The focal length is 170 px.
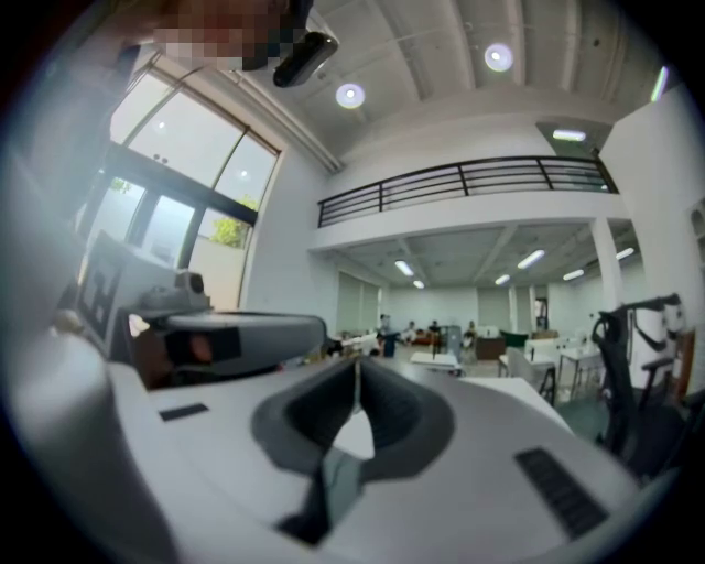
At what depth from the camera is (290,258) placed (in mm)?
3277

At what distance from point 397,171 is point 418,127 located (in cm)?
130.5

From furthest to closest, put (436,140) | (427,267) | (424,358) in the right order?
(427,267) > (436,140) > (424,358)

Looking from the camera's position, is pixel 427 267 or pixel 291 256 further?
pixel 427 267

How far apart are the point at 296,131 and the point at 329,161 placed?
1.221 m

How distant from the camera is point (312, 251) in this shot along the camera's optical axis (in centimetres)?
375.4

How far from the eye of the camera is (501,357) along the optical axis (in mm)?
1813

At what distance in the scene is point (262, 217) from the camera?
2731 millimetres

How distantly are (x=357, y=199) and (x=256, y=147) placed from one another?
2578 mm

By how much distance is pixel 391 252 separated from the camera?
13.983 feet

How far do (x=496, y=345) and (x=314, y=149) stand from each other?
6.976 meters

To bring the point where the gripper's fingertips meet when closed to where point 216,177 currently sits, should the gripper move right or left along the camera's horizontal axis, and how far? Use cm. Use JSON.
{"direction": "left", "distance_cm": 245.4}

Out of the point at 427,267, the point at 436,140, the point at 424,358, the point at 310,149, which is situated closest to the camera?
the point at 424,358

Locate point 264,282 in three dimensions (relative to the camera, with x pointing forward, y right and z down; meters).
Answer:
(2.763, -1.686, 0.089)

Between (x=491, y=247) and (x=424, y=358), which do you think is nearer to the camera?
(x=424, y=358)

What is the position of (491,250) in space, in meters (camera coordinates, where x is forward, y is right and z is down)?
(3.146, 3.033, -0.615)

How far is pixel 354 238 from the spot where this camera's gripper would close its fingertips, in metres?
3.061

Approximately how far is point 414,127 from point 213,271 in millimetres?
5052

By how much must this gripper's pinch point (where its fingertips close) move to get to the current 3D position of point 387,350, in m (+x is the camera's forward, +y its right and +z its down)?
(4.497, 0.859, 2.104)

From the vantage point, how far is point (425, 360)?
206.1cm

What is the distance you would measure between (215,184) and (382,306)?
710.3cm

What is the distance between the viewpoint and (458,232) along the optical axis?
2.822m

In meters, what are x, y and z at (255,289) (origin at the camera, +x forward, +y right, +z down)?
(2.594, -1.786, 0.200)

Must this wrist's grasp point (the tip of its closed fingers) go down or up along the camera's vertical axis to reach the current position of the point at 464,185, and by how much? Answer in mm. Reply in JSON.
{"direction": "up", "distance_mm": 1610}

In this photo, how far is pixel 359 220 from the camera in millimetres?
3059

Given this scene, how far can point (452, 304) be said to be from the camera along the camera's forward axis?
6.561 metres
